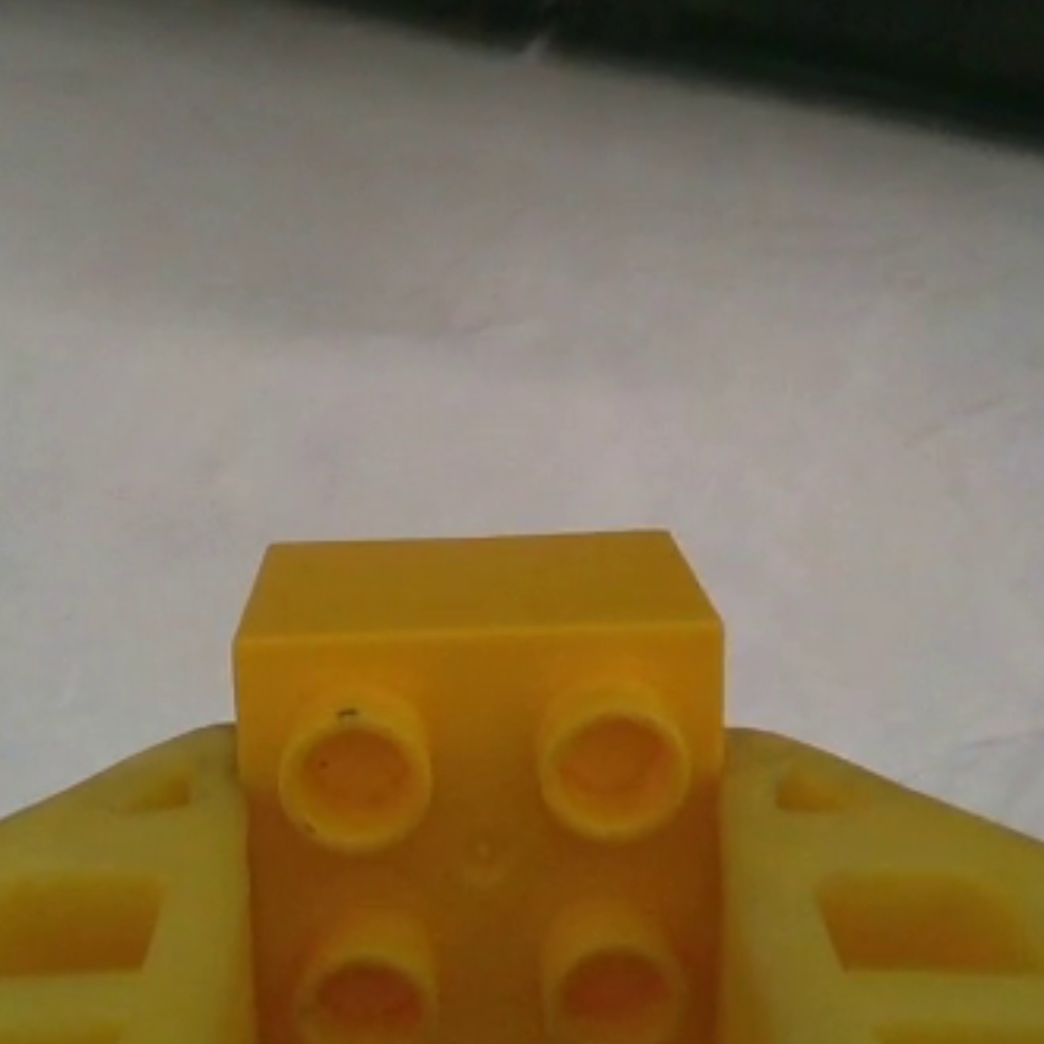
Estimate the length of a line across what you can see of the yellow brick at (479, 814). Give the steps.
True size ~ 2.9 cm
Edge pixels: (251, 814), (713, 814)
Size in pixels = 713 - 251 = 462 px
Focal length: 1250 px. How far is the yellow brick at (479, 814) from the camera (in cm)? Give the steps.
Depth = focal length * true size / size in pixels = 1250 * 2.9 / 462 = 7.8 cm
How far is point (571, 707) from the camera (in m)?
0.078
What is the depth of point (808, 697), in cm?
20.0
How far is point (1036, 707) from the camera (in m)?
0.205
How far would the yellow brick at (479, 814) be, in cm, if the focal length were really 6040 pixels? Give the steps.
Depth = focal length * true size / size in pixels = 6040 * 2.9 / 462 = 37.9 cm
